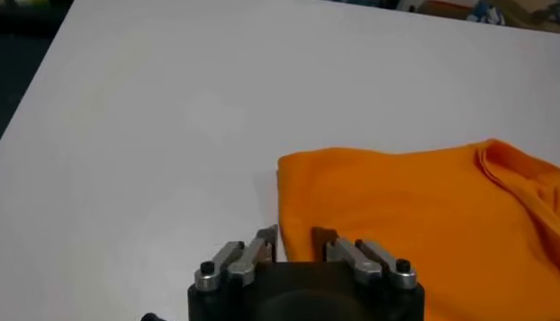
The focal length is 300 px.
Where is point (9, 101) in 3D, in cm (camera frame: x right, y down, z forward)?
(-112.5, -24.6, 122.8)

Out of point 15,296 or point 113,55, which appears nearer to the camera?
point 15,296

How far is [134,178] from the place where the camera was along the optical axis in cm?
23.7

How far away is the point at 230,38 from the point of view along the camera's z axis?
0.390 metres

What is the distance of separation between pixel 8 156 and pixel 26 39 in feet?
5.665

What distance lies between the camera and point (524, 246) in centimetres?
26.2

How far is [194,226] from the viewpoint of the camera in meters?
0.222

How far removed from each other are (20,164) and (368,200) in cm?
28.3

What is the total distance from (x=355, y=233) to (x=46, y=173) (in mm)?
254

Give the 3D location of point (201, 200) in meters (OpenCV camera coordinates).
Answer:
(-0.063, 0.032, 0.237)

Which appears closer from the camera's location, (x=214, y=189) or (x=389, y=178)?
(x=214, y=189)

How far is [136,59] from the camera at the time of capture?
1.070ft

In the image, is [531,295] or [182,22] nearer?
[531,295]

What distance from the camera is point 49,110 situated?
0.262 metres

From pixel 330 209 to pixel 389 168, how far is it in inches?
3.03

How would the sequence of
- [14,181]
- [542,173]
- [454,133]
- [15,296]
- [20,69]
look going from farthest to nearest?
[20,69], [454,133], [542,173], [14,181], [15,296]

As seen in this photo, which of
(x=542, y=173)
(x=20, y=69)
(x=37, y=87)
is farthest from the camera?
(x=20, y=69)

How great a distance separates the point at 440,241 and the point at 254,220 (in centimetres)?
16.1

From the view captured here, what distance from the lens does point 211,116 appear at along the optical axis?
29.5 cm

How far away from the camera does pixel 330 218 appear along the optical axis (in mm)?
263

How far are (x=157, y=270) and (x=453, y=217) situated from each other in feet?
0.830

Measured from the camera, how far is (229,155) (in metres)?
0.270

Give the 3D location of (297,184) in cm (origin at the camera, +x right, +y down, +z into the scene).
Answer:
(1.5, 2.1, 25.6)
